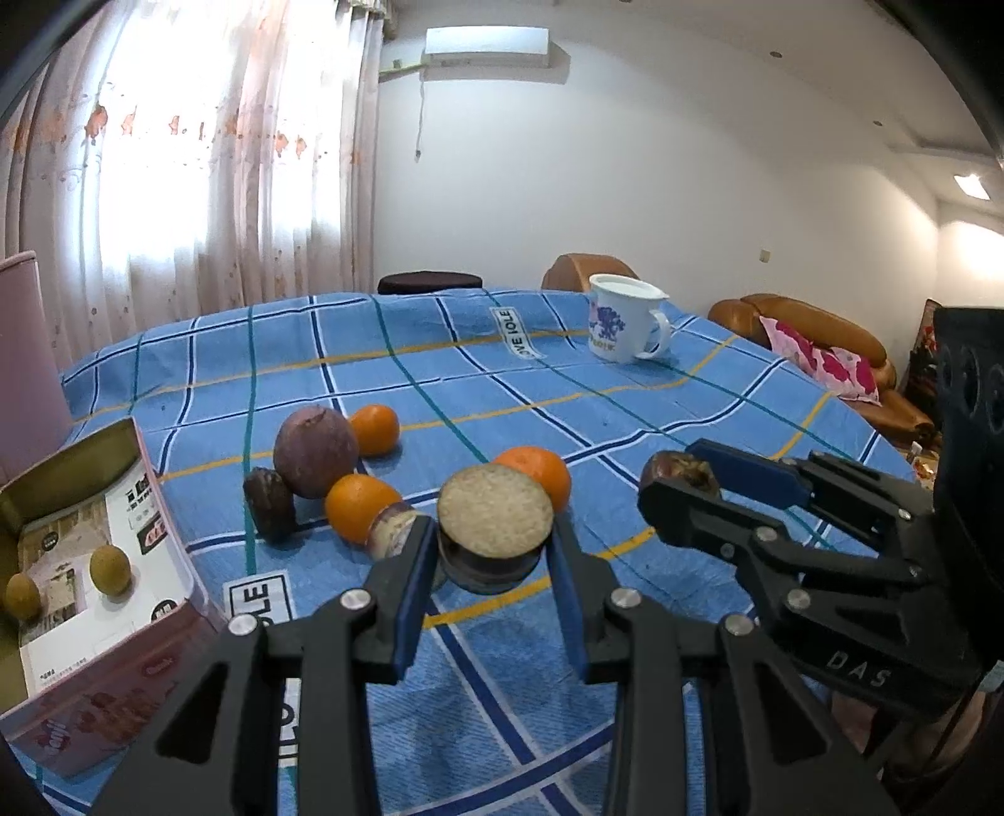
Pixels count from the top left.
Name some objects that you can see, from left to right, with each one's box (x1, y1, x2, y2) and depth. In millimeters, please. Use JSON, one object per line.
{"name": "orange fruit", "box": [324, 473, 402, 545], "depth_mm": 170}
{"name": "orange fruit", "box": [349, 405, 400, 456], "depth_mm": 243}
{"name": "orange fruit", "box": [494, 446, 572, 512], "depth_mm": 200}
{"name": "white mug", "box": [589, 274, 672, 363], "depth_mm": 424}

